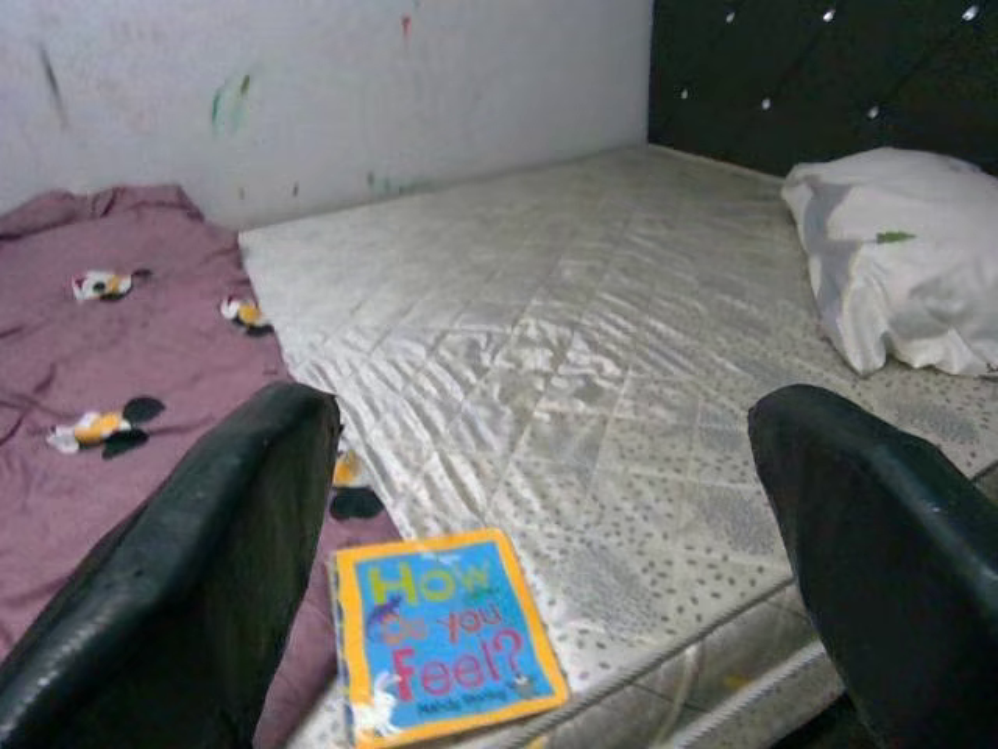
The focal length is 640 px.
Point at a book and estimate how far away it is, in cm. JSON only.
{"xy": [443, 635], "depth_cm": 50.5}
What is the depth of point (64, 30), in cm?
116.7
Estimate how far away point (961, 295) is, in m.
0.765
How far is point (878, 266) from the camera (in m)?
0.796
